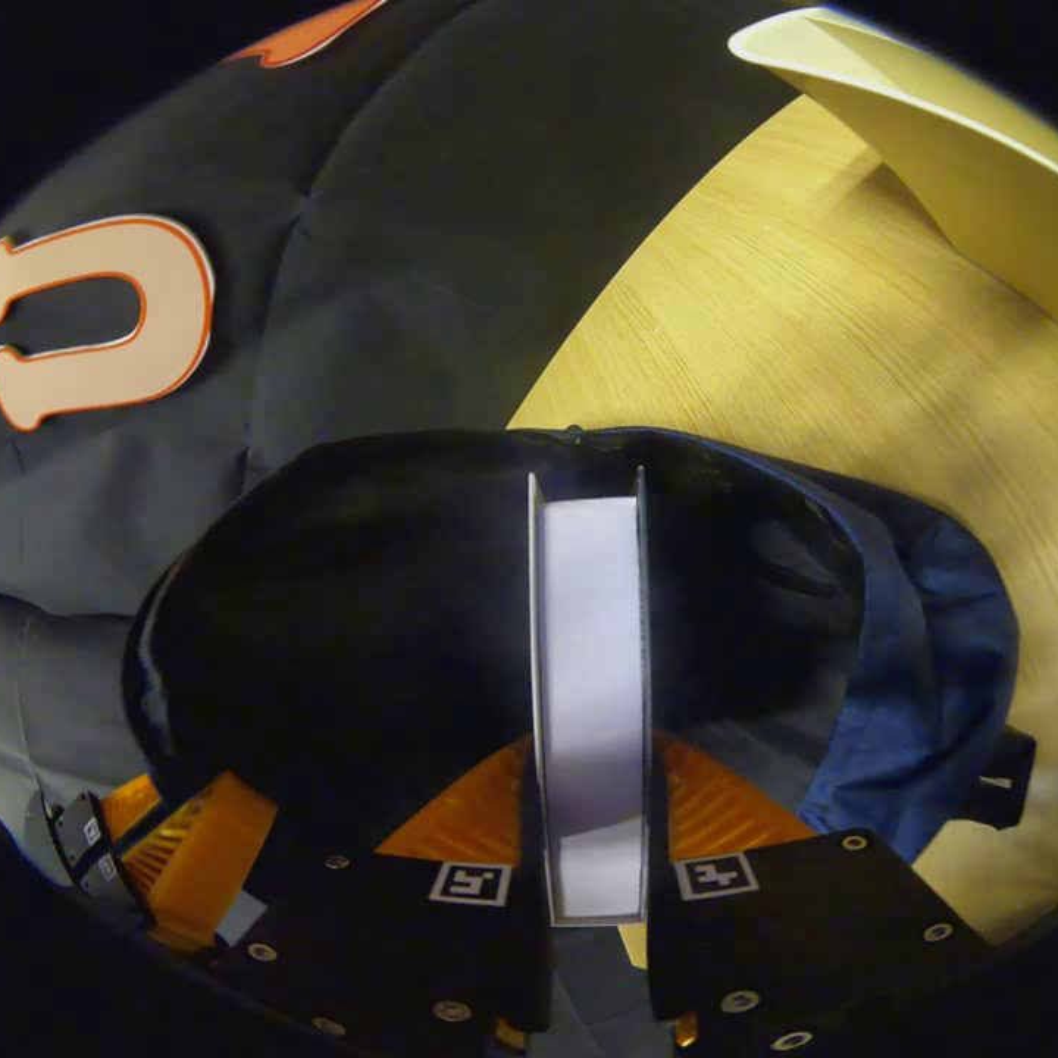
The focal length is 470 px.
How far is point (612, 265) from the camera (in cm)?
42.7
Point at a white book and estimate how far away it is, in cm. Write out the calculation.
Position in the image: (587, 531)
Opposite edges: (534, 701), (649, 698)
Size in the image = √((649 − 534)² + (701 − 698)²) = 115 px
Actual size ≈ 3.2 cm
Depth = focal length × actual size ÷ size in the image = 470 × 3.2 ÷ 115 = 13.1 cm
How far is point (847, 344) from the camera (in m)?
0.24
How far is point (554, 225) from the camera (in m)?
0.36
